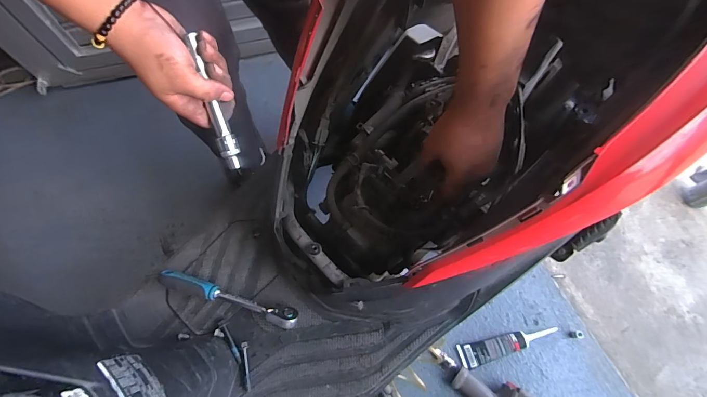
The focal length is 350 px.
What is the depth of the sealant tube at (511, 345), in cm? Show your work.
Edge pixels: (456, 352), (558, 329)
Physical span across the view: about 25.0 cm
Apparent span = sqrt((558 - 456)^2 + (352 - 329)^2) = 105 px
Distance = focal length * physical span / apparent span = 350 * 25.0 / 105 = 83.3 cm
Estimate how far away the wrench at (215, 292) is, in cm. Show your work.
Edge pixels: (158, 276), (297, 320)
Physical span across the view: about 23.5 cm
Apparent span = sqrt((297 - 158)^2 + (320 - 276)^2) = 146 px
Distance = focal length * physical span / apparent span = 350 * 23.5 / 146 = 56.3 cm
